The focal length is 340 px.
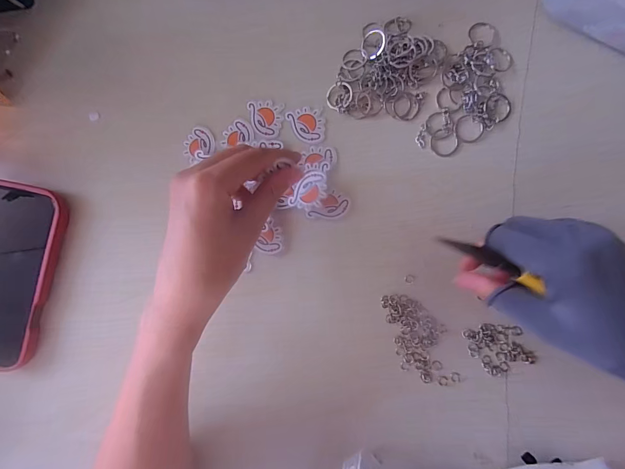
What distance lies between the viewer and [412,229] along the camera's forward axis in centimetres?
28.7

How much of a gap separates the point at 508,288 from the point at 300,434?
206mm

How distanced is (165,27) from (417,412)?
0.45 meters

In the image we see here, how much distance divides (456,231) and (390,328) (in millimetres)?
99

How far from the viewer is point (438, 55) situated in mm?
296

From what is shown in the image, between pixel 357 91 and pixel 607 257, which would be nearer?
pixel 607 257

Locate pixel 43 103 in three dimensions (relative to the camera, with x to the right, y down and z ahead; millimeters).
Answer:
(-262, -127, 327)

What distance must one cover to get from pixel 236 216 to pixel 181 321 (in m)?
0.07

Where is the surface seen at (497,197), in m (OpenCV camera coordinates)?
(0.157, -0.031, 0.286)

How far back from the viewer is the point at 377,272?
289 millimetres

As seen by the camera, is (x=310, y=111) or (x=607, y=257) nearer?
(x=607, y=257)

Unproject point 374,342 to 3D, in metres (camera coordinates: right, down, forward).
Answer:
(0.053, 0.093, 0.288)

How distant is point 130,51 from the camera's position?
0.35 metres

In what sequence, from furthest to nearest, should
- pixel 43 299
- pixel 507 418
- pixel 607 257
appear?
1. pixel 43 299
2. pixel 507 418
3. pixel 607 257

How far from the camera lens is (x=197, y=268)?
0.20 metres

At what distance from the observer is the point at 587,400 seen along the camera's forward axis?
0.903 ft

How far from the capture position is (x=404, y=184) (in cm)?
29.2

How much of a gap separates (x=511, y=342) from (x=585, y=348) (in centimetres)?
8.2

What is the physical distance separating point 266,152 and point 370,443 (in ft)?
0.81

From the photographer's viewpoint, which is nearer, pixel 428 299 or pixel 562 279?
pixel 562 279

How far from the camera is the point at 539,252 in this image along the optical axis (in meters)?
0.20

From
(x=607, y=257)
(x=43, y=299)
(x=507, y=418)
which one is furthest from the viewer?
(x=43, y=299)

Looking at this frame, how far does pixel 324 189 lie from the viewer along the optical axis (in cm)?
28.8
